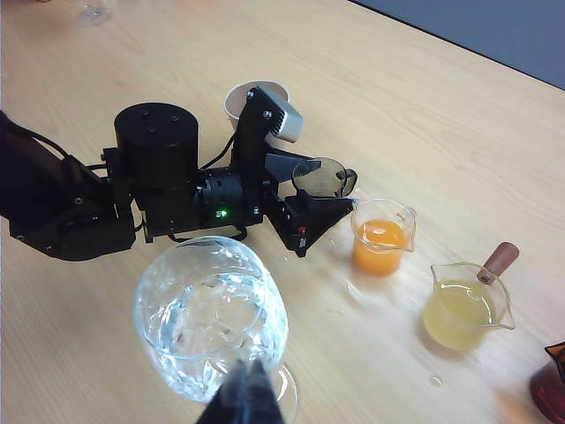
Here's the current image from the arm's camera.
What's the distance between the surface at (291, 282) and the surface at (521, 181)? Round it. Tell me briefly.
Taking depth into account, the surface at (291, 282) and the surface at (521, 181) are 30 cm apart.
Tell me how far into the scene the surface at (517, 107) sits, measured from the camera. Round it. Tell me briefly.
From where the picture was taken, the surface at (517, 107) is about 55 cm away.
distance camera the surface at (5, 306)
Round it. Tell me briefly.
In camera coordinates, the surface at (5, 306) has a depth of 42 cm.
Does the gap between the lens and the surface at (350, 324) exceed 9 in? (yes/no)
yes
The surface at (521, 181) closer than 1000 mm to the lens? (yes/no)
yes
